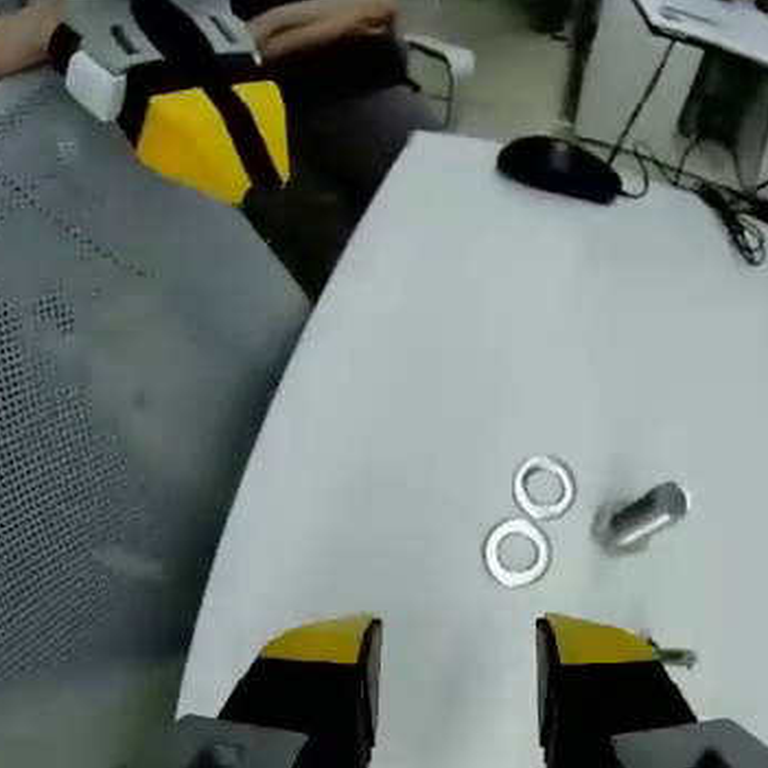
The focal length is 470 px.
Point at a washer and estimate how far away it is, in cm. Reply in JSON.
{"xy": [517, 526], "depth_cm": 24.2}
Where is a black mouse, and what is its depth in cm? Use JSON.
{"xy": [550, 165], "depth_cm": 35.3}
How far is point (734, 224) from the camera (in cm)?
35.2
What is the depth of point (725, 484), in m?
0.25
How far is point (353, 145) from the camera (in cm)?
70.3
